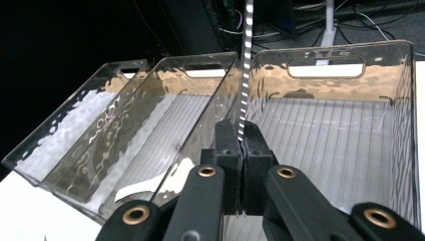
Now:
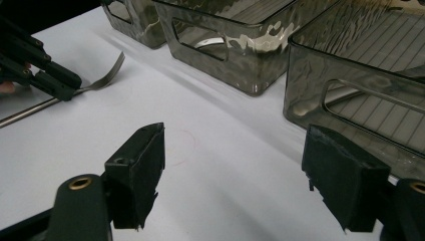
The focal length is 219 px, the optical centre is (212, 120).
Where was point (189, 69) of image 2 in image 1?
hidden
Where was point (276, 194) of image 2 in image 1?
out of view
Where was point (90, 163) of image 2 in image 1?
out of view
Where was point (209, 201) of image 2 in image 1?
out of view
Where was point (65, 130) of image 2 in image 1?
out of view
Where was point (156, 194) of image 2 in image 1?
out of view
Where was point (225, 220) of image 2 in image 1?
out of view
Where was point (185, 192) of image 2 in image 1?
out of view
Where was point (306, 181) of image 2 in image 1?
out of view
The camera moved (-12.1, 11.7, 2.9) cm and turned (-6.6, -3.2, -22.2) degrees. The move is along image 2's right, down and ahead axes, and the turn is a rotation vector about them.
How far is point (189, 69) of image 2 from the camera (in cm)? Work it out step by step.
Same point in image 1: hidden, so can't triangulate
Estimated depth ~ 27.5 cm
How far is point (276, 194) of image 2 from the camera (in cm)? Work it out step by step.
Same point in image 1: out of view, so can't triangulate
Estimated depth ~ 15.6 cm
